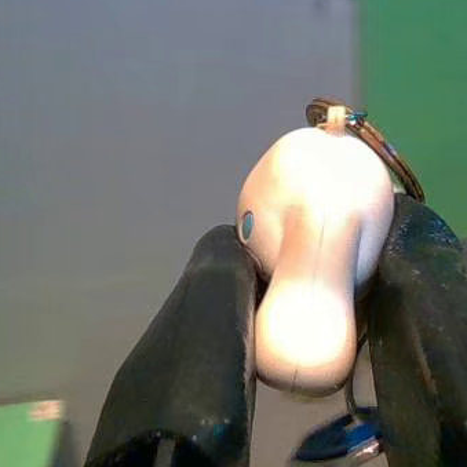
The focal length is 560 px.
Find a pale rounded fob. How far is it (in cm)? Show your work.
Location: (317, 200)
Endpoints: (240, 237), (371, 272)
Size in pixels = sqrt((371 - 240)**2 + (272 - 237)**2) = 136 px
True size ~ 2.0 cm
Depth = focal length * true size / size in pixels = 560 * 2.0 / 136 = 8.2 cm
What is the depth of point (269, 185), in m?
0.085
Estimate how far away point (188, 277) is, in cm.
7.9
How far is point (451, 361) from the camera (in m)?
0.061
